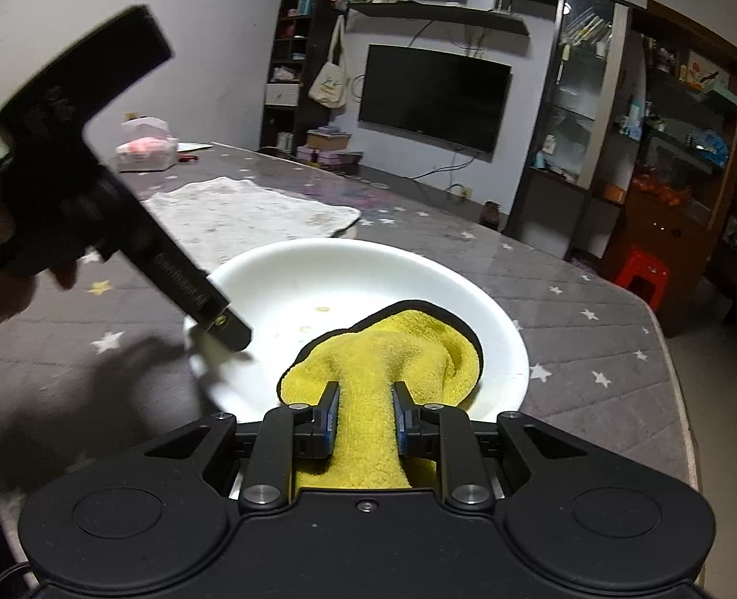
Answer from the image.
Could you figure out which of the spot at pixel (159, 343) and the spot at pixel (109, 251) is farther away?

The spot at pixel (159, 343)

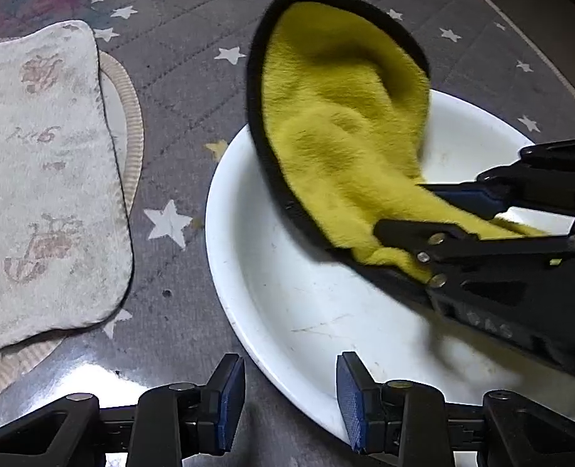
Could you figure out which of the spot at pixel (79, 440) and the spot at pixel (246, 202) is farther away?

The spot at pixel (246, 202)

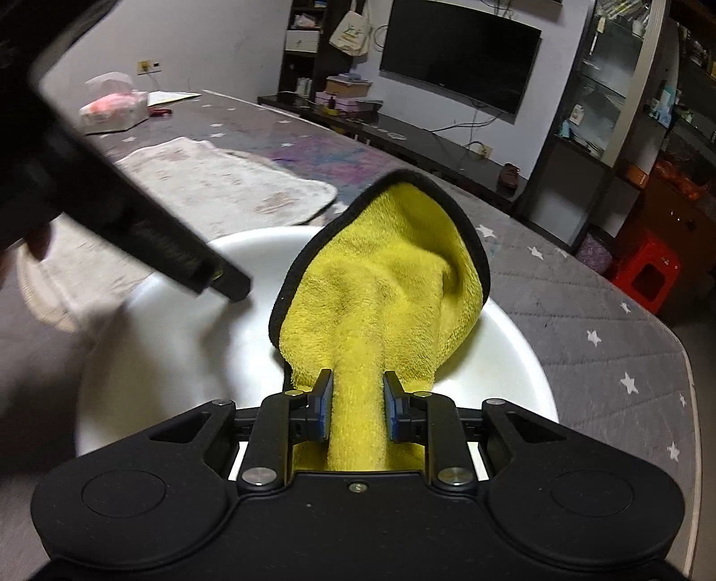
Could you figure out which of the spot at pixel (422, 75) and the spot at pixel (161, 313) is farther away?

The spot at pixel (422, 75)

